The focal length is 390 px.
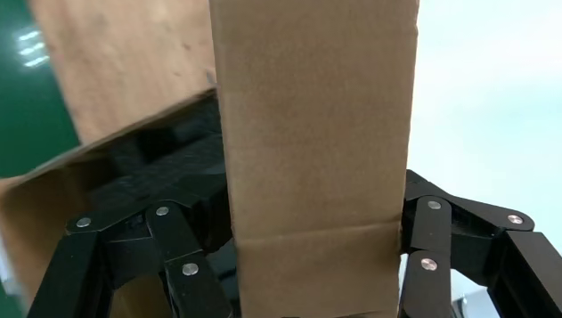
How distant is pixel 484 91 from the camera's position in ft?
1.61

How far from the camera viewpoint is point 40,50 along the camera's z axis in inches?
19.72

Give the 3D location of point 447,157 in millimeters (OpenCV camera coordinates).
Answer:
(220, -3, 517)

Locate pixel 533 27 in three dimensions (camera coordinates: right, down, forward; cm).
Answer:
(31.0, -16.2, 47.3)

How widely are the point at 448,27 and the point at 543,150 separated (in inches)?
8.15

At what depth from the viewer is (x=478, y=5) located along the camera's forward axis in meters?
0.47

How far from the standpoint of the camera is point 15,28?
0.49 m

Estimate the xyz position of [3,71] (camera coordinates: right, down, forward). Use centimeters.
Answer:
(-37.6, -11.8, 50.6)

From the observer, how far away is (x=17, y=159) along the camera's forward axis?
53.3 cm

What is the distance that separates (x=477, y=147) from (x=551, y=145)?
3.69 inches

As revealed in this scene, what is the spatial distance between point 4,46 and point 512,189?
2.323 ft

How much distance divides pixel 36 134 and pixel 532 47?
0.66 metres

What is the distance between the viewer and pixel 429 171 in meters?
0.52

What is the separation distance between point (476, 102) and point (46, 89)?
22.33 inches

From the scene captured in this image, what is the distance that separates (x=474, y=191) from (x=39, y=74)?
0.60 meters

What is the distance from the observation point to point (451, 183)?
0.53 m

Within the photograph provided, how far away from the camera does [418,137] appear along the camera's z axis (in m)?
0.51

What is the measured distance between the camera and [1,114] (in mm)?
519
